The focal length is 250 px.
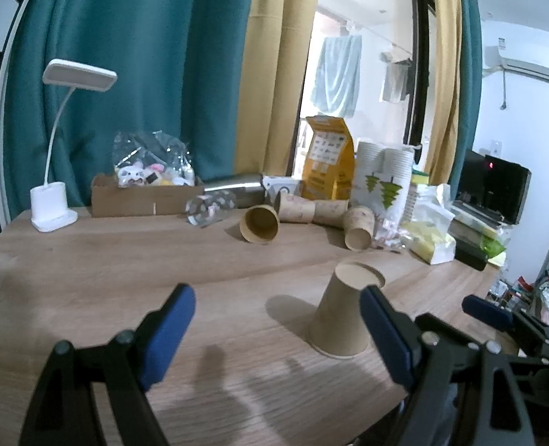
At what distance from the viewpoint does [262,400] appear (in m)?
0.161

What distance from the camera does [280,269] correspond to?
368 mm

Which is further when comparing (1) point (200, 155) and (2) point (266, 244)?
(1) point (200, 155)

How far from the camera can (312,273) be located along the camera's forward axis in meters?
0.367

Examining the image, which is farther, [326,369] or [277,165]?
[277,165]

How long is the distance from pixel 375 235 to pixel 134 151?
563 mm

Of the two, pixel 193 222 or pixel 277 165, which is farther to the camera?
pixel 277 165

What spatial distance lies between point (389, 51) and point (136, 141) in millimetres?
2009

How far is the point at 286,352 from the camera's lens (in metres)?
0.217

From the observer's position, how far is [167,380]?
16.0 centimetres

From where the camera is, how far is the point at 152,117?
49.8 cm

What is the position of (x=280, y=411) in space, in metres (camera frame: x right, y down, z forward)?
(0.004, 0.151, 0.152)

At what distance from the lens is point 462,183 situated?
1429mm

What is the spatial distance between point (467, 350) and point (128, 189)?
21.46 inches

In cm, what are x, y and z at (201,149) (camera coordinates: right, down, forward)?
(-18.0, -18.2, 56.5)

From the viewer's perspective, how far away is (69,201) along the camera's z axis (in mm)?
427

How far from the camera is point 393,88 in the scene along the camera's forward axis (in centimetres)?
174.8

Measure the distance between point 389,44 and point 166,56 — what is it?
1.854 metres

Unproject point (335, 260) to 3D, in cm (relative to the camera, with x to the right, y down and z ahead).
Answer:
(10.6, 6.6, 41.7)

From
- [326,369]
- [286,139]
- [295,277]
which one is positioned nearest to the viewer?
[326,369]

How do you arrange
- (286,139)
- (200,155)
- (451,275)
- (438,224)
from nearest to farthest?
(451,275)
(438,224)
(200,155)
(286,139)

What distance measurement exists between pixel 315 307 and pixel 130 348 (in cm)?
25.6

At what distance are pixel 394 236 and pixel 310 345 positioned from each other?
1.051ft
